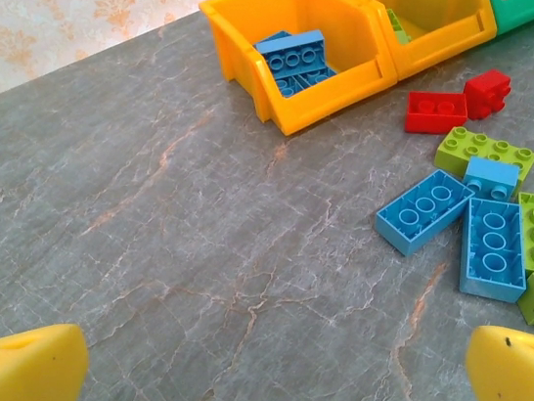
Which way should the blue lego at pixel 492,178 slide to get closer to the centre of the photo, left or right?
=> left
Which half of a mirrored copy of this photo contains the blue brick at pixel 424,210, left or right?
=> left
